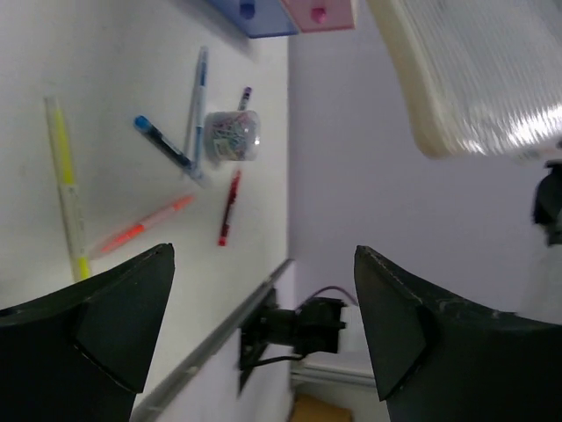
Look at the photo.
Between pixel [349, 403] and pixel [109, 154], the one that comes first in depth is pixel [109, 154].
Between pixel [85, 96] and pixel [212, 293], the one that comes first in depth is pixel [85, 96].
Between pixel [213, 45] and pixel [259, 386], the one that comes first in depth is pixel [213, 45].
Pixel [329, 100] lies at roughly 81.2 centimeters from the camera.
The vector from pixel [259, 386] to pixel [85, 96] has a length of 58.8 centimeters.
